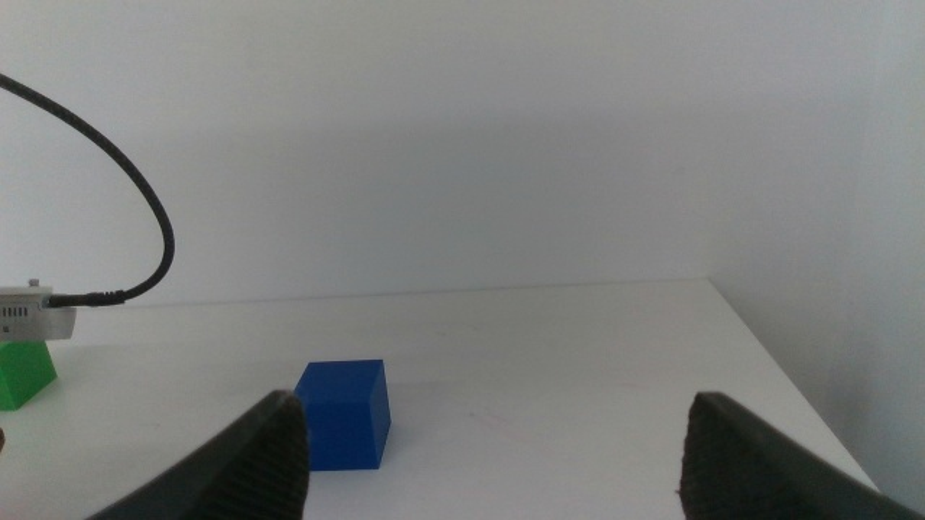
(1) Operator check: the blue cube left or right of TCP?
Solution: Easy: left.
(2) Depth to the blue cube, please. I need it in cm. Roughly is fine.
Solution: I'd estimate 39 cm.
